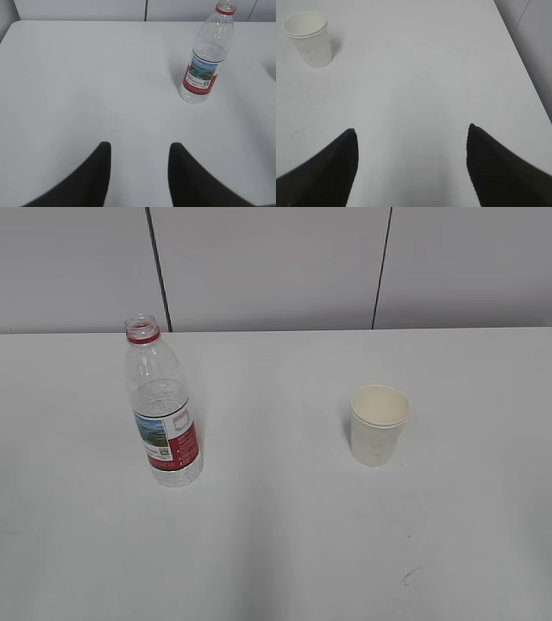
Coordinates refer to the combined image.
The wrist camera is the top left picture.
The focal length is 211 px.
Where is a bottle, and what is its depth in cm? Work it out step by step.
Position in the image: (206, 60)
Opposite edges: (194, 44), (226, 56)
Size in the image = sqrt((226 - 194)^2 + (56 - 44)^2) = 34 px
True size: about 6.0 cm
Depth = focal length * true size / size in the image = 211 * 6.0 / 34 = 37.2 cm
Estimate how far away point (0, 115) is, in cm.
42.0
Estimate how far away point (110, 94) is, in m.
0.473
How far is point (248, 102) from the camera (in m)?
0.477
